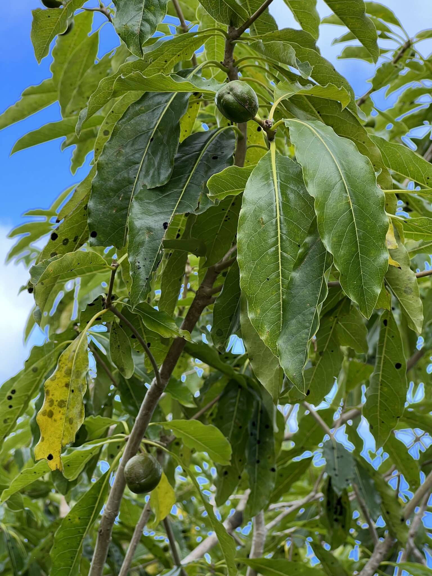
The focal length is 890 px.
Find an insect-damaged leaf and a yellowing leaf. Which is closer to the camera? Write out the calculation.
Insect-damaged leaf: pixel (272, 239), depth ~ 67.6 cm
Yellowing leaf: pixel (63, 403), depth ~ 78.6 cm
Compare the depths: 67.6 < 78.6
Answer: insect-damaged leaf
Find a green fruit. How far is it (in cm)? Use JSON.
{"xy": [237, 101], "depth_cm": 72.1}
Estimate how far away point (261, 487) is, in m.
1.04
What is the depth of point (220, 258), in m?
0.85
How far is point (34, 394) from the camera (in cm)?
101.1
